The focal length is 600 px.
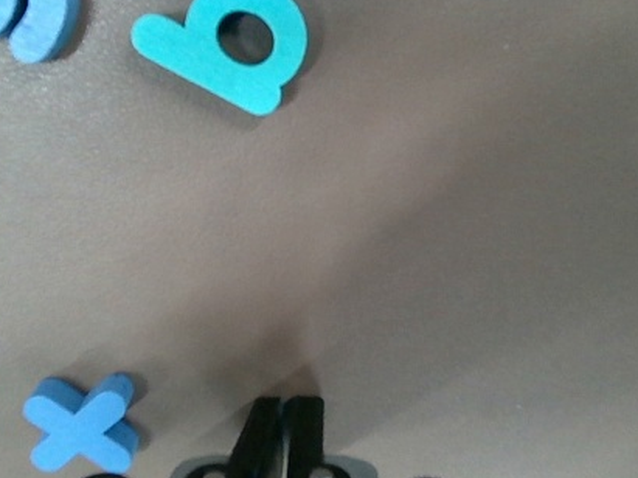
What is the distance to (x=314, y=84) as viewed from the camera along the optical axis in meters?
0.130

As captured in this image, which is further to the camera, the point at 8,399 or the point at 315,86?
the point at 8,399

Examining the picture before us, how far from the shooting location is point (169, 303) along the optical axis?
147 mm

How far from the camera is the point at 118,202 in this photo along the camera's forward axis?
0.137m

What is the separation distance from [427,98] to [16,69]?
8.8cm

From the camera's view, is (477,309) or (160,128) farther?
(477,309)

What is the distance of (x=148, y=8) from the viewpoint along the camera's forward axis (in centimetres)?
12.3

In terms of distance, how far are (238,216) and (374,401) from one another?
6.2 cm

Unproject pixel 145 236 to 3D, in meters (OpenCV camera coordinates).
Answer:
(-0.040, -0.001, 0.140)

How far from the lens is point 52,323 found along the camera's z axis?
14.7 cm

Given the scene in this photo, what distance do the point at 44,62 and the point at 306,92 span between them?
2.18 inches

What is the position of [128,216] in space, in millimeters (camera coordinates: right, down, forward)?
(-44, -5, 138)

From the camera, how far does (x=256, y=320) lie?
0.150 m

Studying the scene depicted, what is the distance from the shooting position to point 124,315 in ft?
0.483

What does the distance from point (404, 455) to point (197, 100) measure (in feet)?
0.360

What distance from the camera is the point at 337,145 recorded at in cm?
13.5

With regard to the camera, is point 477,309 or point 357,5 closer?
point 357,5

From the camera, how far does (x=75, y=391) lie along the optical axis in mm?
153

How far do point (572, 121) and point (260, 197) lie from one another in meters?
0.074

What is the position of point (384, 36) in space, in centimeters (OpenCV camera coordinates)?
(1.4, -4.4, 12.7)

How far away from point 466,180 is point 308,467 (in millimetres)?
72
